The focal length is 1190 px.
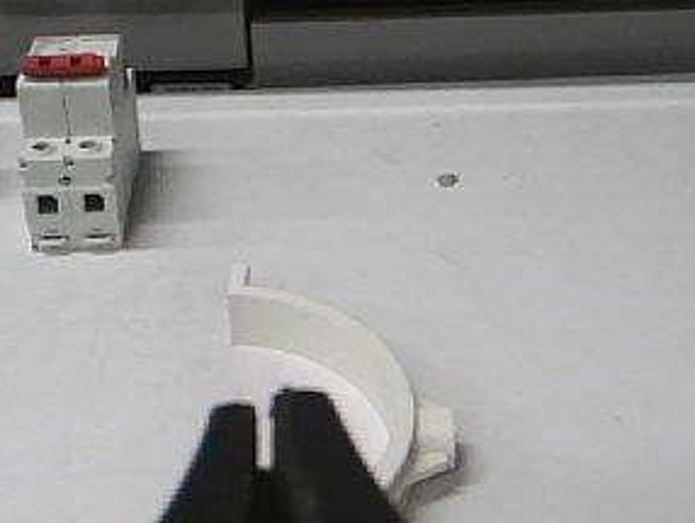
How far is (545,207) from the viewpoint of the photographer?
481 mm

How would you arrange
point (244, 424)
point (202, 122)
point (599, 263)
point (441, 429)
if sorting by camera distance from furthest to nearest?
point (202, 122) → point (599, 263) → point (441, 429) → point (244, 424)

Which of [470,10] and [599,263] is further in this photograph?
[470,10]

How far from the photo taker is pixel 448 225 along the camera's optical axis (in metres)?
0.471

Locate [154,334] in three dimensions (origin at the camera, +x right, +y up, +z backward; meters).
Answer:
(-0.067, -0.025, -0.415)

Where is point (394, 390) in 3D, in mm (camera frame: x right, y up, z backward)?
(14, -38, -366)

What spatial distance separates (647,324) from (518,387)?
0.189 ft

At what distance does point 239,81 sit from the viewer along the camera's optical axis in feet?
1.891

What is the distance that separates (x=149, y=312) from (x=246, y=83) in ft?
0.609

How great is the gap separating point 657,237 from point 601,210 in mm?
26

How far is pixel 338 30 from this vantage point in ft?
1.831

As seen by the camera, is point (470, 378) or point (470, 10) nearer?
point (470, 378)

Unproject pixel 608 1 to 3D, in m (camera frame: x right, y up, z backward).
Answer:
(0.121, 0.121, -0.561)

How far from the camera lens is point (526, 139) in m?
0.525

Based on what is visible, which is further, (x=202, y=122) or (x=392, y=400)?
(x=202, y=122)

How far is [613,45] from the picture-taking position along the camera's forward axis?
1.863ft

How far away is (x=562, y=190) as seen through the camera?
1.610 feet

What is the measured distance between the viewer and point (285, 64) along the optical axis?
1.867ft

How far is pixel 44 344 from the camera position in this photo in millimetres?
411

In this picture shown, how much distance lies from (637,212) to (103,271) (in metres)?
0.208

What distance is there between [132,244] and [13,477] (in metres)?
0.126

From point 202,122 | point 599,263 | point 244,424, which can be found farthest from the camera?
point 202,122

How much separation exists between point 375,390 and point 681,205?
0.554 feet
